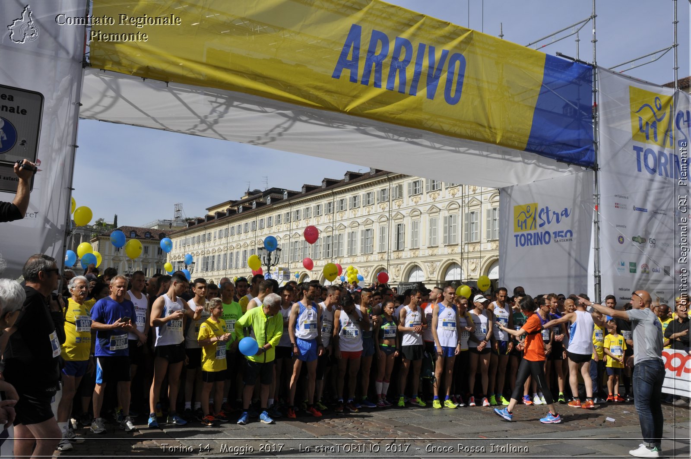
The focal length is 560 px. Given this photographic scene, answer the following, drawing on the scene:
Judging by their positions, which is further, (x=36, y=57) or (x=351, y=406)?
(x=351, y=406)

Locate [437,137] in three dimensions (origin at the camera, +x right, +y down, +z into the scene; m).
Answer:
(1.79, -1.79, 10.94)

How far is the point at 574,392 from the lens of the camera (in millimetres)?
9477

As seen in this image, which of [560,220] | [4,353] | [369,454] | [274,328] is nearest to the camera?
[4,353]

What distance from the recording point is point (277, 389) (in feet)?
27.7

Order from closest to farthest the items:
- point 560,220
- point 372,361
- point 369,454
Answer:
point 369,454, point 372,361, point 560,220

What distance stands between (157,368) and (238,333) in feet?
3.80

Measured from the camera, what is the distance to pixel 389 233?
156 feet

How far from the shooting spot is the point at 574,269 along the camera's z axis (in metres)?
12.6

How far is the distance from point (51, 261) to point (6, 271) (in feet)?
9.00

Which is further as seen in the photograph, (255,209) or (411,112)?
(255,209)

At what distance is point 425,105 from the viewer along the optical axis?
34.4 feet

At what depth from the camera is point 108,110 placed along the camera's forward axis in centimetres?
902

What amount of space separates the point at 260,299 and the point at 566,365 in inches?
241

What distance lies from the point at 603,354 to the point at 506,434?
14.1ft

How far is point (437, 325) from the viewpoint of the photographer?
9.23 m

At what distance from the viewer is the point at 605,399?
1052 cm

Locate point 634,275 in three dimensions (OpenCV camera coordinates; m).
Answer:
(6.35, 1.01, 12.34)

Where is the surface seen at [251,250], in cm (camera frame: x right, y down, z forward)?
(-1153, 256, 6919)

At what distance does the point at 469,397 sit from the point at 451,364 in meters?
0.73

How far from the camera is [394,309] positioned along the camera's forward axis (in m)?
9.69

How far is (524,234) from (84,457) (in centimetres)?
1109
